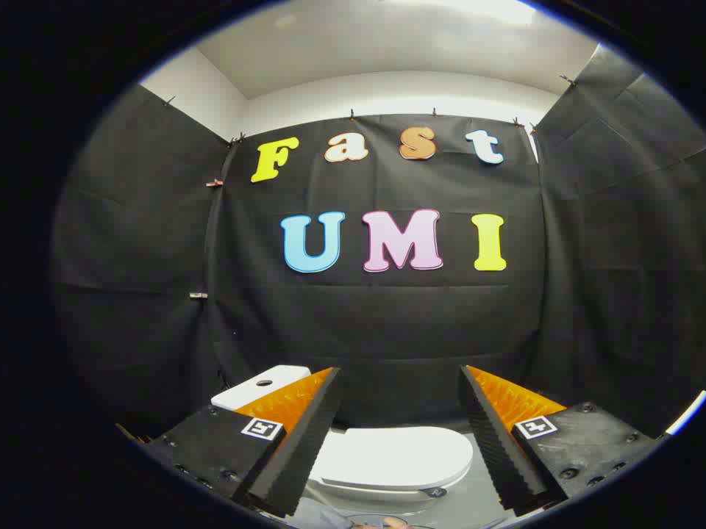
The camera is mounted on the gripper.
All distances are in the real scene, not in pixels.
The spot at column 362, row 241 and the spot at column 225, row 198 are 919 mm apart.
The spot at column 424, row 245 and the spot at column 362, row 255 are 267 mm apart.
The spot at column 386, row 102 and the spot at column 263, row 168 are 991 mm apart.
